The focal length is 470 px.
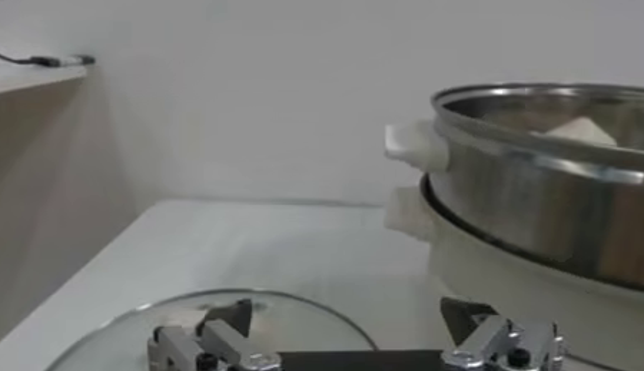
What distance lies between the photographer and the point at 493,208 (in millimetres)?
288

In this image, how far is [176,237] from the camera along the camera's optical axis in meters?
0.633

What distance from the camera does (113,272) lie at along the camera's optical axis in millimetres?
546

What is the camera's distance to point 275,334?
43.2 cm

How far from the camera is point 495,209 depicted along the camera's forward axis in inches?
11.27

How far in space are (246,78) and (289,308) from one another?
37.2 centimetres

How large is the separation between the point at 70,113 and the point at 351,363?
0.719 m

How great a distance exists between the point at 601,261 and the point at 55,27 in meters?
0.755

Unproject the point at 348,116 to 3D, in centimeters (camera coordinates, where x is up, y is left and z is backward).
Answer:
(10.2, -3.9, -70.4)

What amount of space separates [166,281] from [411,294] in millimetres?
272

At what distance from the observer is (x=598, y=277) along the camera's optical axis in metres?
0.248

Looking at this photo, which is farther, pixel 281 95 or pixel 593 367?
pixel 281 95

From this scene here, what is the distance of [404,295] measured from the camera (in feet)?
1.651

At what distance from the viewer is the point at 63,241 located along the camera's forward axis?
0.810 m

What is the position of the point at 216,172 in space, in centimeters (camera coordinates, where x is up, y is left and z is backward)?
(2.0, 16.7, -74.9)

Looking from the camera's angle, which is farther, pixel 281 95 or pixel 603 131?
pixel 281 95

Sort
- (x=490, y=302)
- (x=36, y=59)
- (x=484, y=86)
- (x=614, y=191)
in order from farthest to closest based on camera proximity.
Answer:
(x=36, y=59) > (x=484, y=86) > (x=490, y=302) > (x=614, y=191)

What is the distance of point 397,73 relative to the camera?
67.7cm

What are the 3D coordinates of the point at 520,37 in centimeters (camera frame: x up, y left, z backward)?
(20.2, -27.2, -64.7)

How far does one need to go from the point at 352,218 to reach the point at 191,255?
237 millimetres

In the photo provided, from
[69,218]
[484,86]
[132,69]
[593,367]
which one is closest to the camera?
[593,367]

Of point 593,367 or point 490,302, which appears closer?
point 593,367

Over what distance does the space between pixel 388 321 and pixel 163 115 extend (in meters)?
0.473
